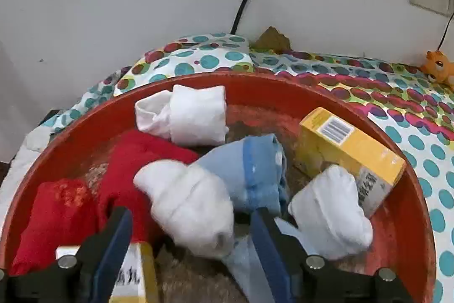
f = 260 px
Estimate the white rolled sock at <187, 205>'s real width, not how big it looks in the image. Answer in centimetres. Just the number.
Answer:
4.3
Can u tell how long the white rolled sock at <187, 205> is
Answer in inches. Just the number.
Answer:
2.6
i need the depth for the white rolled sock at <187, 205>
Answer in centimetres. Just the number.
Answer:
13.2
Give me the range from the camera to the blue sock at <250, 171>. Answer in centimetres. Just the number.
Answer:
16.3
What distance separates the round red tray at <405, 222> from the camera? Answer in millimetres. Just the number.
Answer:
137
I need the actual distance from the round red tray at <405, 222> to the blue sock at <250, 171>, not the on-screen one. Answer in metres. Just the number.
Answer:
0.132
